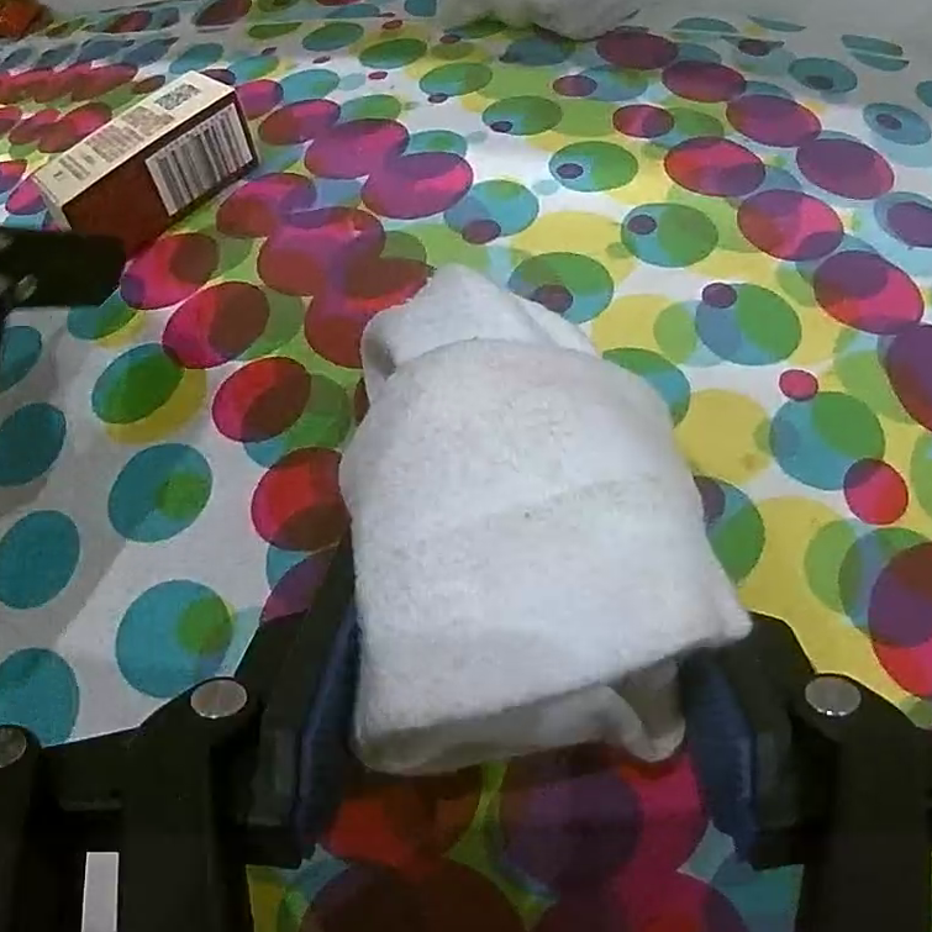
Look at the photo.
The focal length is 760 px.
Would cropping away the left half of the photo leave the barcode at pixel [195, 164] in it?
no

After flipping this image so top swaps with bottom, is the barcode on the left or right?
left

